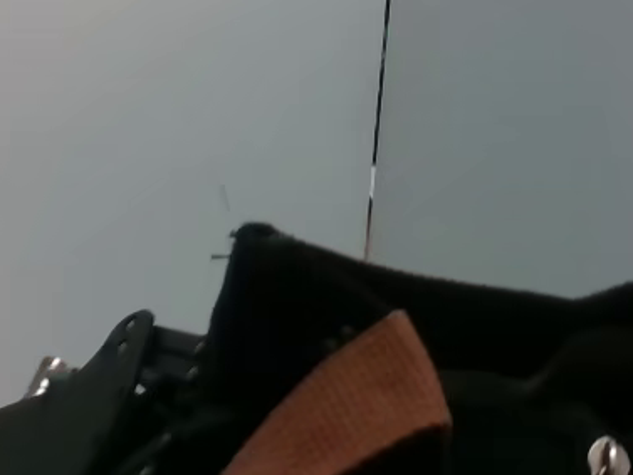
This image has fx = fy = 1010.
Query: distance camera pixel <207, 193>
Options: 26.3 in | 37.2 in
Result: 37.2 in
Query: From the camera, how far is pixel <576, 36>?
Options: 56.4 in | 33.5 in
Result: 33.5 in
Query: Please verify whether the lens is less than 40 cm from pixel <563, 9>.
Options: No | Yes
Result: No
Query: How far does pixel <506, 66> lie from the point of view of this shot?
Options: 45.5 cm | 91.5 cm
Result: 91.5 cm
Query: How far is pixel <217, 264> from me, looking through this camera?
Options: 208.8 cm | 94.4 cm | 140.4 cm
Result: 94.4 cm
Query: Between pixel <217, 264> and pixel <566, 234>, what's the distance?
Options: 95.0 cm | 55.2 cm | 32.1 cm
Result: 32.1 cm
